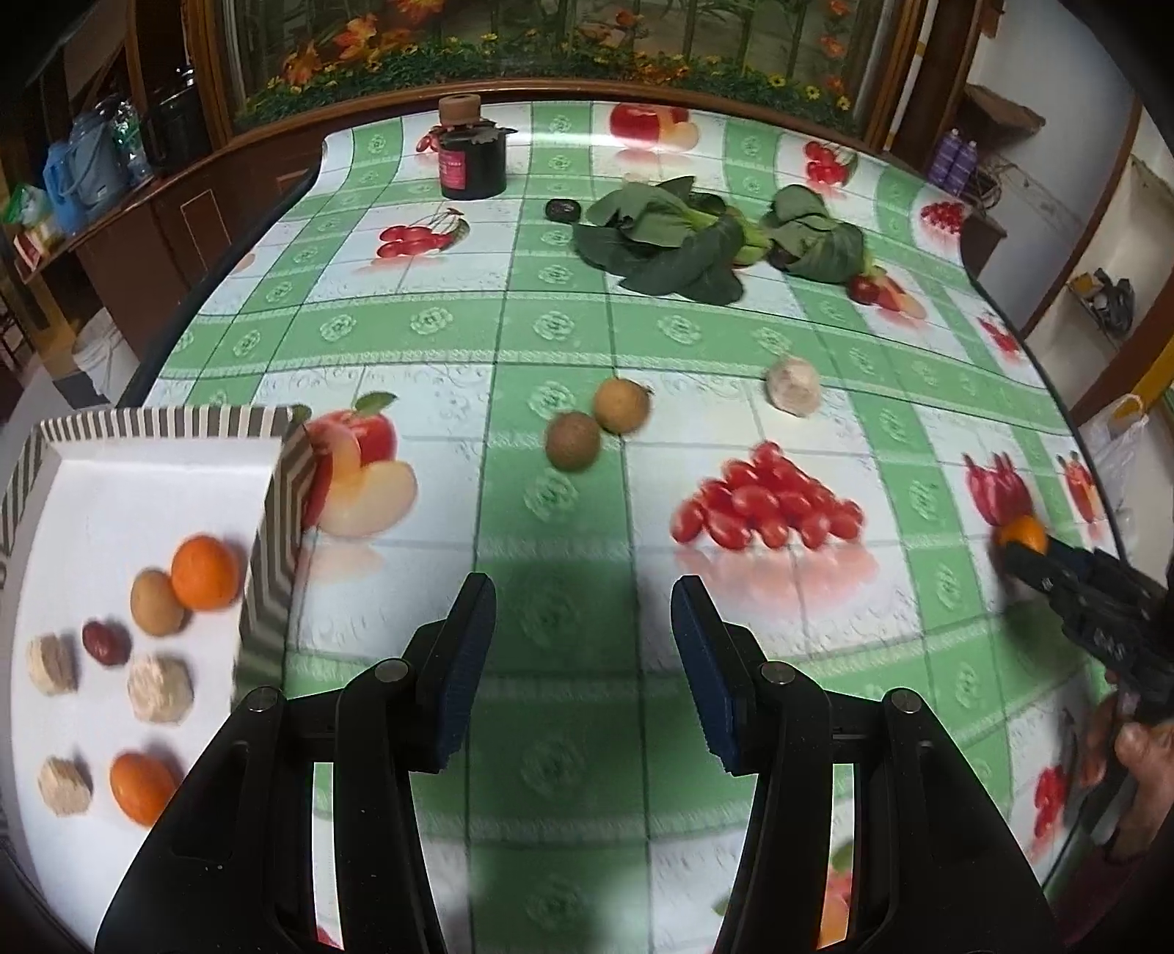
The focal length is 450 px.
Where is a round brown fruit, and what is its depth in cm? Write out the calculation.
Pixel: (572, 435)
Endpoints: (573, 411), (573, 471)
Apparent size = 471 − 411 = 60 px
Real size ≈ 2.3 cm
Depth = focal length × real size / apparent size = 450 × 2.3 / 60 = 17.2 cm
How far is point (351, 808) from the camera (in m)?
0.044
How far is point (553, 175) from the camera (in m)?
0.350
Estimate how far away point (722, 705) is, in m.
0.072
